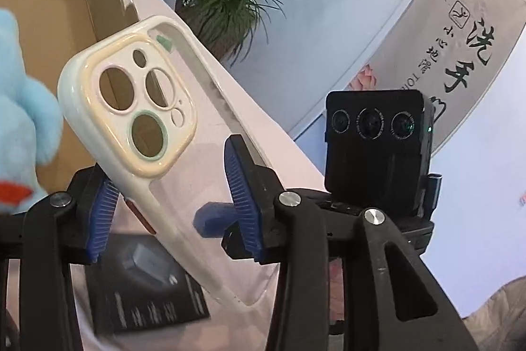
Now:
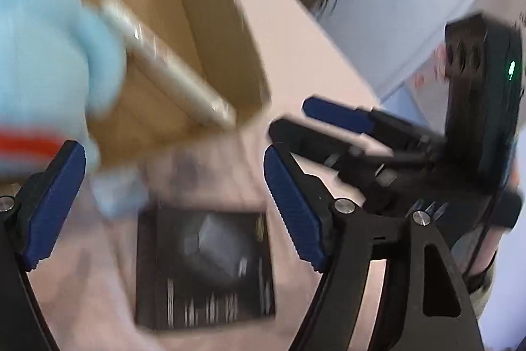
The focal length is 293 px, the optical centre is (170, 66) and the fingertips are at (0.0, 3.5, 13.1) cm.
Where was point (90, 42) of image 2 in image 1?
[35, 106]
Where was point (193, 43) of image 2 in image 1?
[114, 101]
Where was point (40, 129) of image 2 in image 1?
[4, 178]
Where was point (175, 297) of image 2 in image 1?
[123, 307]
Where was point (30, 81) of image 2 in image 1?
out of view
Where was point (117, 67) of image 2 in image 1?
[56, 125]
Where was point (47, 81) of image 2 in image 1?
[11, 141]
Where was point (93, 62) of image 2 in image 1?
[38, 122]
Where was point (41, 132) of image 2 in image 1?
[4, 180]
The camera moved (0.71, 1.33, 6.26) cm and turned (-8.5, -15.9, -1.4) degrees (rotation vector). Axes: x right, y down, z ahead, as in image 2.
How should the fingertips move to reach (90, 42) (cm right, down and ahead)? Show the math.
Same point in image 1: (35, 106)
Lens distortion: too large to triangulate
Depth by eye ~ 21.3 cm
Right of the camera ~ -6.0 cm
Down from the camera ~ -1.8 cm
Offset = (right, down, depth) - fingertips = (-6.0, -1.8, 21.3) - (0.0, 3.5, 13.1) = (-6.0, -5.3, 8.2) cm
Would the fingertips close on that exact spot? no
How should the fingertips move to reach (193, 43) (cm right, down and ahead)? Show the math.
Same point in image 1: (114, 101)
Lens distortion: small
Without the rotation = (114, 101) rotated by (8.5, 15.9, 1.4) degrees = (196, 57)
Shift in y = 57 - 43 = 14 px
Pixels from centre = 57 - 66 = -9 px
Depth = (focal length * move down - pixels from centre * move ahead) / shift = (293 * 1.33 - (-9) * 6.26) / 14 = (389.69 - (-56.34)) / 14 = 446.03 / 14 = 31.9 cm
Right of the camera = (x - centre x) * depth / focal length = (193 - 170) * 31.9 / 293 = 2.5 cm
Down from the camera = (y - centre y) * depth / focal length = (43 - 66) * 31.9 / 293 = -2.5 cm
Offset = (right, down, depth) - fingertips = (2.5, -2.5, 31.9) - (0.0, 3.5, 13.1) = (2.5, -6.0, 18.8) cm
Would the fingertips close on that exact spot? no
